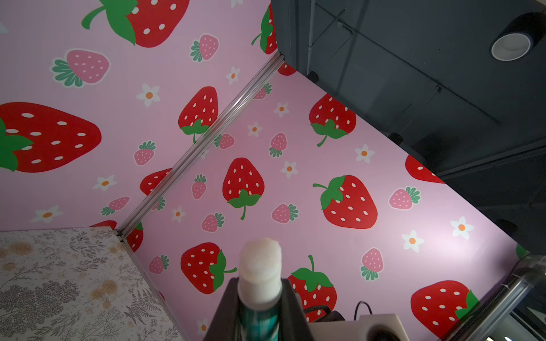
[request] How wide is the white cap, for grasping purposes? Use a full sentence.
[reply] The estimated width of the white cap is 1.5 cm.
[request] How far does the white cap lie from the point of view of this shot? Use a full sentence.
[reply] Looking through the camera, the white cap is about 7.2 cm away.
